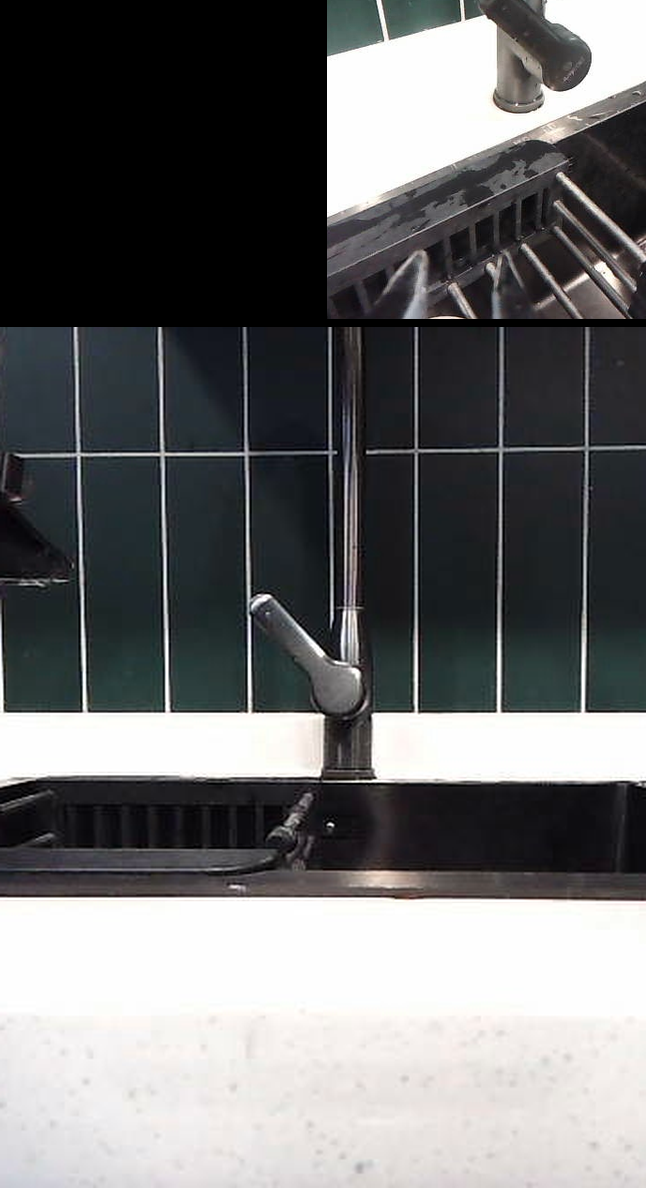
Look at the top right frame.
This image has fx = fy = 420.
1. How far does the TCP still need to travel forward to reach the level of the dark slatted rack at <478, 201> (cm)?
16 centimeters from the fingertips.
